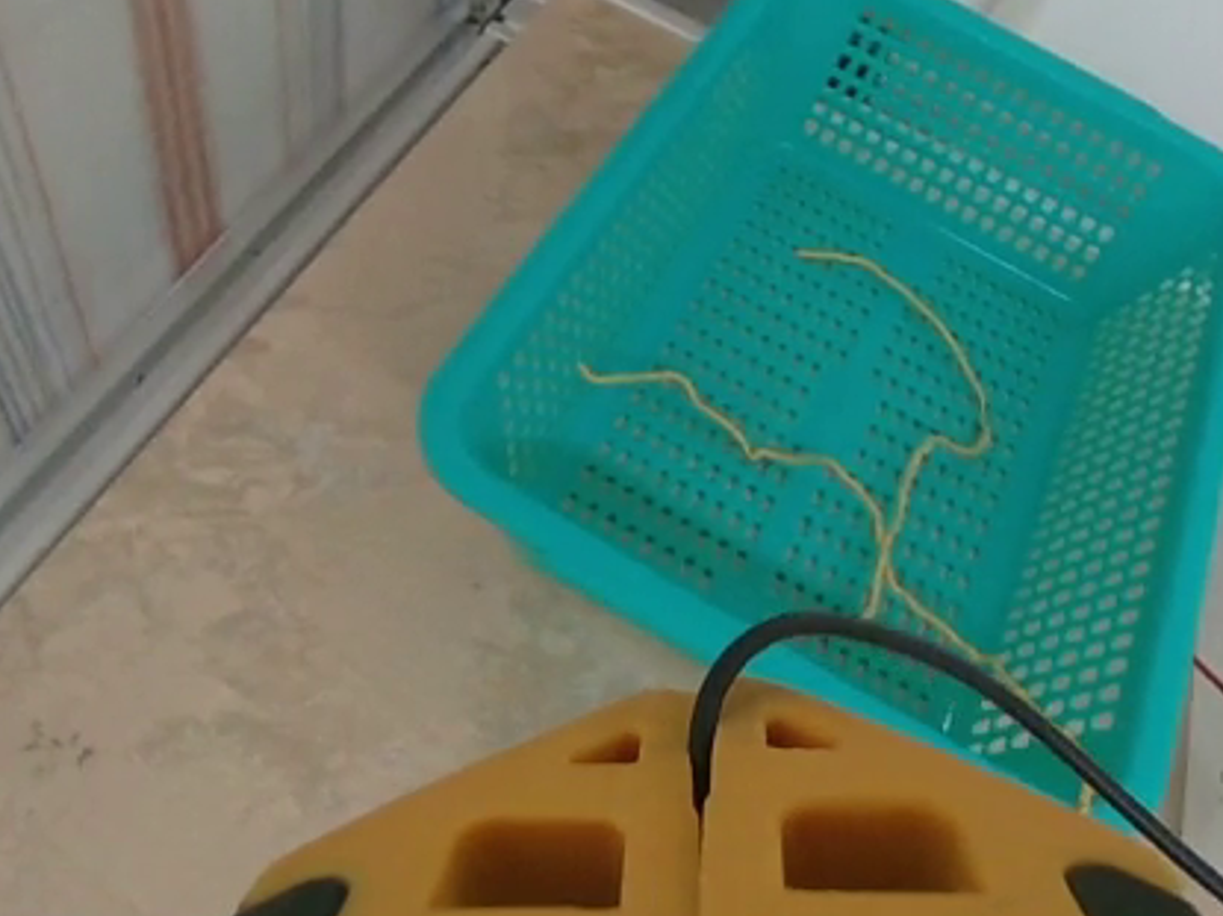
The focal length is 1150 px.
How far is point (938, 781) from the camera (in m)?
0.07
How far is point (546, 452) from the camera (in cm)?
46.1
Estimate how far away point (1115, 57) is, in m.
0.66
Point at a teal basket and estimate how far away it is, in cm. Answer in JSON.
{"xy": [853, 116], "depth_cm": 60.0}
